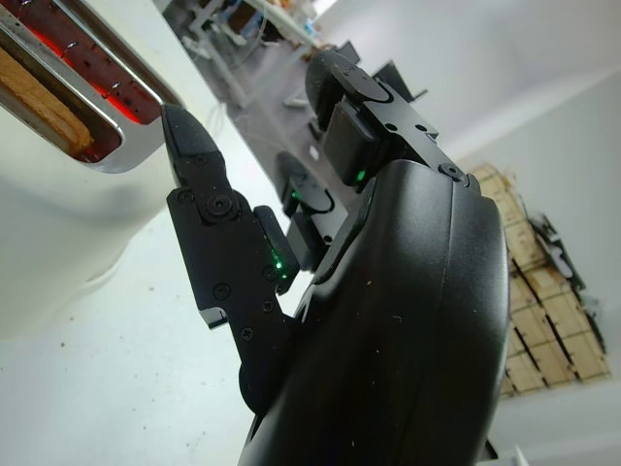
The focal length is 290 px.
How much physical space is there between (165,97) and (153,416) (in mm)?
238

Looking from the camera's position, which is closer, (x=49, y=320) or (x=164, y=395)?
(x=49, y=320)

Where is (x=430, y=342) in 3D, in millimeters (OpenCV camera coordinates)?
(24, 21, 54)

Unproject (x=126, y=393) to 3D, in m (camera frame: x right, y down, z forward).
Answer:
(-0.136, 0.128, 0.225)

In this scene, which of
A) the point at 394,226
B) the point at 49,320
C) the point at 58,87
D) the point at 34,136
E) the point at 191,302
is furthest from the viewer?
the point at 191,302

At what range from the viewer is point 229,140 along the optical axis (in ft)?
1.707

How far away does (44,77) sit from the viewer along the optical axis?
0.389 ft

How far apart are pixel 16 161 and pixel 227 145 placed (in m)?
0.439

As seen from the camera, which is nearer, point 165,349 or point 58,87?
point 58,87

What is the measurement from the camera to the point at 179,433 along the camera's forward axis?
24.2 centimetres

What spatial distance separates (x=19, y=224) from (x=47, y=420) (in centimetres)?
15.9

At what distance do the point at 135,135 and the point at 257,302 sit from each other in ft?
0.377

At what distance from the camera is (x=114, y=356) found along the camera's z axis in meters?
0.230

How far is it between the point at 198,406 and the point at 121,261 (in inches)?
5.92

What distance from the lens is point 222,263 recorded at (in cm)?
7.4

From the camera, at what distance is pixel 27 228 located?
106mm

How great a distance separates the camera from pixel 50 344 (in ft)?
0.664

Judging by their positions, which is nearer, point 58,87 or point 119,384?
point 58,87

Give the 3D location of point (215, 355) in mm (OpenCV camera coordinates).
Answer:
(-90, 132, 305)

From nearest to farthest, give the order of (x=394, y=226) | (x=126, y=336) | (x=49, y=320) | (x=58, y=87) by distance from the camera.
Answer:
(x=394, y=226), (x=58, y=87), (x=49, y=320), (x=126, y=336)

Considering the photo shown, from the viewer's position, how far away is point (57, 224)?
106 mm

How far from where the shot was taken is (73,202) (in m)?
0.102

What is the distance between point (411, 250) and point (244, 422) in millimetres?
315
